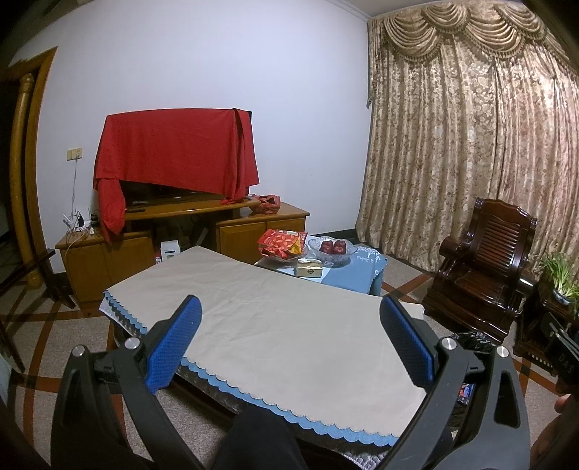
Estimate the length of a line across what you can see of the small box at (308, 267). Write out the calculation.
True size ≈ 13.3 cm
Edge pixels: (294, 266), (322, 269)
Size in the image = √((322 - 294)² + (269 - 266)²) = 28 px
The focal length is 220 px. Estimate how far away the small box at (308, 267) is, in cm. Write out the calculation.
Depth = focal length × true size / size in the image = 220 × 13.3 / 28 = 104.5 cm
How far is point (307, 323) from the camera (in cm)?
73.0
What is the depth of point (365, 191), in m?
2.901
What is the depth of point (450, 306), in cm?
128.2
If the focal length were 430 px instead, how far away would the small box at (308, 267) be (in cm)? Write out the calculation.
Depth = focal length × true size / size in the image = 430 × 13.3 / 28 = 204.2 cm
